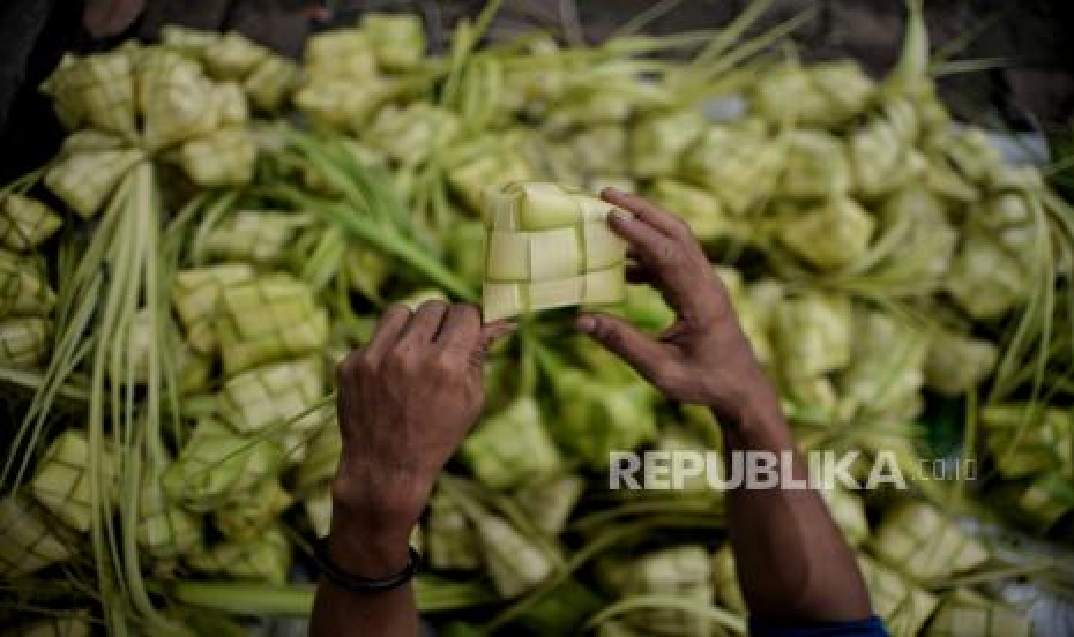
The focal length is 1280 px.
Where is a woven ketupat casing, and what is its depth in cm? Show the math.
Position in the image: (548, 250)
Edge pixels: (488, 241), (622, 261)
Span in pixels = sqrt((622 - 488)^2 + (261 - 241)^2) = 135 px
Physical span ≈ 8.7 cm
Depth = focal length * physical span / span in pixels = 1280 * 8.7 / 135 = 82.5 cm
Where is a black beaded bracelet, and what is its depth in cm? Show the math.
Position in the image: (363, 582)
Edge pixels: (317, 566), (412, 575)
Span in pixels = sqrt((412 - 317)^2 + (575 - 566)^2) = 95 px
Physical span ≈ 5.7 cm
Depth = focal length * physical span / span in pixels = 1280 * 5.7 / 95 = 76.8 cm
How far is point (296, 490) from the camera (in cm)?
101.7
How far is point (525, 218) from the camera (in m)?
0.813
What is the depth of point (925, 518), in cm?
107.6
